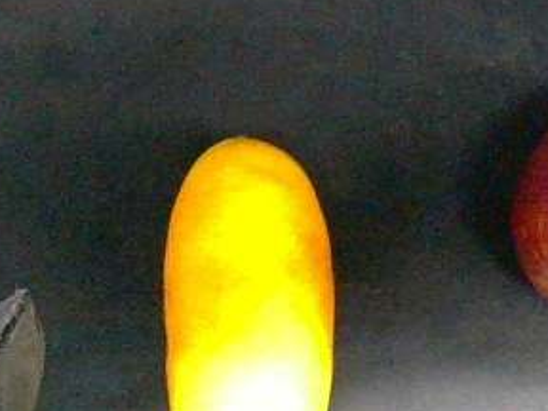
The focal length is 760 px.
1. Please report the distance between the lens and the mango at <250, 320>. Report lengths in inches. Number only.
8.8
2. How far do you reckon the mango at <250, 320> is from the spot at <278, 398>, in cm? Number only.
2.3
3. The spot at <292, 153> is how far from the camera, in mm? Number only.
299
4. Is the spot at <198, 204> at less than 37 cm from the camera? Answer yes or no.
Yes
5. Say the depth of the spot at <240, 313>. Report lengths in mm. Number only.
225
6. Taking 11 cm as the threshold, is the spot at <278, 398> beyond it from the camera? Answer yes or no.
Yes
